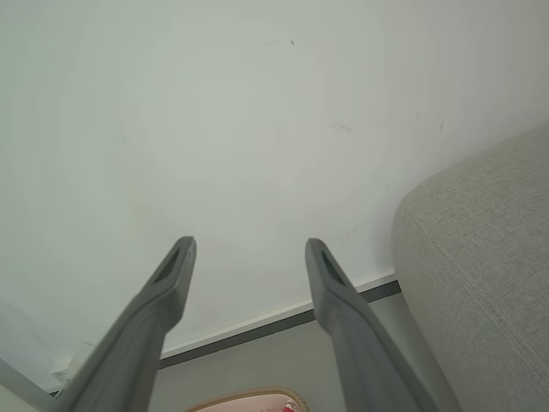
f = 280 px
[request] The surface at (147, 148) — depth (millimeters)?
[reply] 548 mm
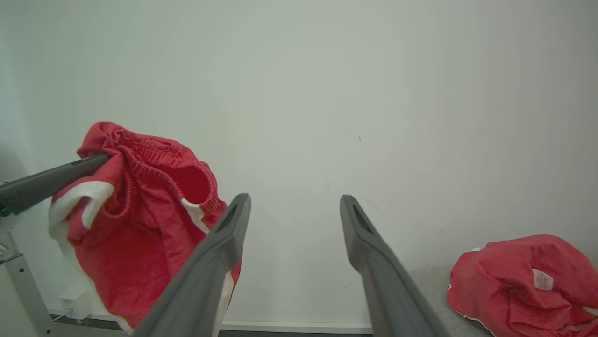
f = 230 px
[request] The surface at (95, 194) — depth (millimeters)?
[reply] 174 mm
